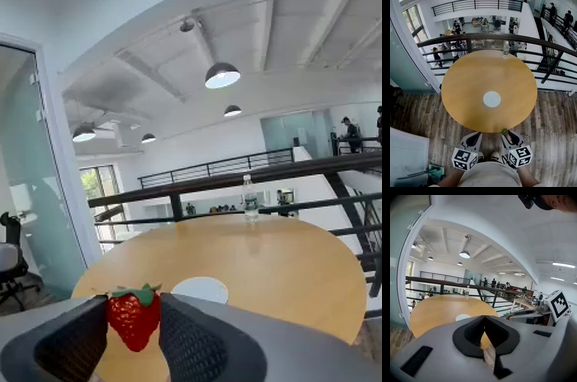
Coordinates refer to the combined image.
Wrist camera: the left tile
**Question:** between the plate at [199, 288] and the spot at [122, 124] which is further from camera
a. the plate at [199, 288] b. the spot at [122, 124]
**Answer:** b

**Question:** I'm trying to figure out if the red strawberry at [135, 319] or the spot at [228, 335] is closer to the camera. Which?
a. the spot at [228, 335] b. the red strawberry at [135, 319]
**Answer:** a

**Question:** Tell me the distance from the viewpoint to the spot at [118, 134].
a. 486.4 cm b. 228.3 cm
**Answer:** a

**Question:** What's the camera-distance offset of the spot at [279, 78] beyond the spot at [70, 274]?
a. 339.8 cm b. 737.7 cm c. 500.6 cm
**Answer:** c

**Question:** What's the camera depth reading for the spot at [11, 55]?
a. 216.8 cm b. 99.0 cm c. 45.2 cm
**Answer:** b

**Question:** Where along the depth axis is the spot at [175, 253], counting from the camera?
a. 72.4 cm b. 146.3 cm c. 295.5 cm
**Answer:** a

